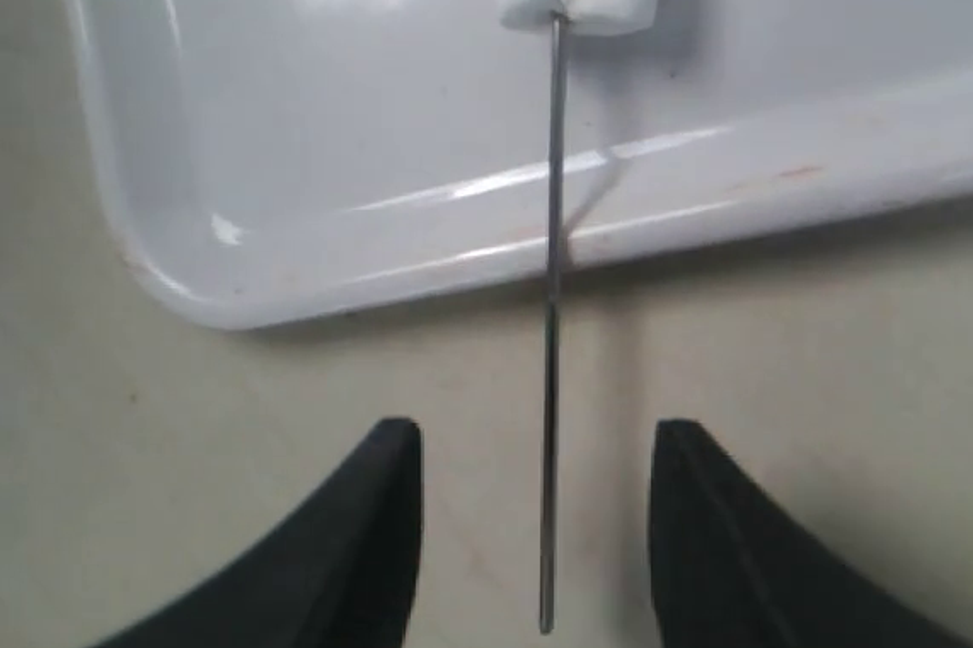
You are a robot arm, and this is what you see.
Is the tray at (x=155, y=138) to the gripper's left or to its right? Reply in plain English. Relative to my fingers, the tray at (x=155, y=138) is on my left.
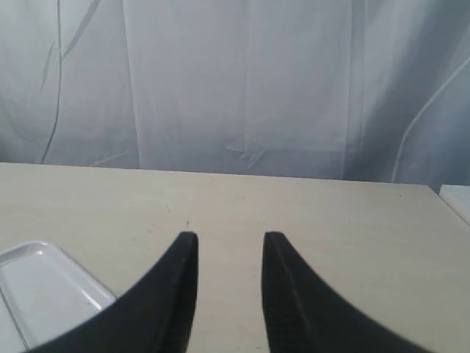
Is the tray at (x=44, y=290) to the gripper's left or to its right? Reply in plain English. Relative to my fingers, the tray at (x=44, y=290) is on my left.
